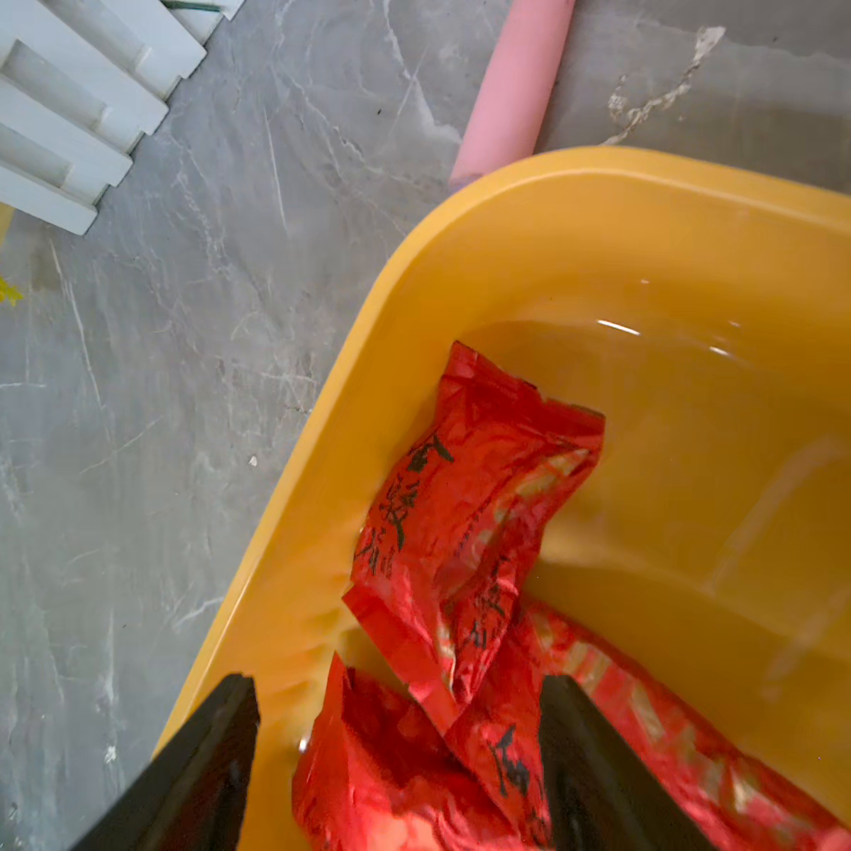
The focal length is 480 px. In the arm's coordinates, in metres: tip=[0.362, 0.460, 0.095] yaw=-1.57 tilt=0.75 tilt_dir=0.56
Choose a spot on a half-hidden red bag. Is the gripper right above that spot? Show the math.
Half-hidden red bag: pixel (740, 802)
Spot straight below the gripper: (461, 644)
Offset right in the image ~ 0.063 m
Offset up in the image ~ -0.023 m
Image right, in the arm's axes = (cos(yaw), sin(yaw)) = (cos(-1.57), sin(-1.57)) = (0.001, -1.000)
Image up, in the arm's axes = (-sin(yaw), cos(yaw)) = (1.000, 0.001)
Move = offset right * image right + offset up * image up = 0.063 * (0.001, -1.000) + (-0.023) * (1.000, 0.001) = (-0.023, -0.063) m
New position = tip + move = (0.362, 0.460) + (-0.023, -0.063) = (0.339, 0.397) m
Distance to move = sqrt((-0.023)**2 + (-0.063)**2) = 0.067 m
Lined up (within 0.02 m)? 0.067 >= 0.02, so no
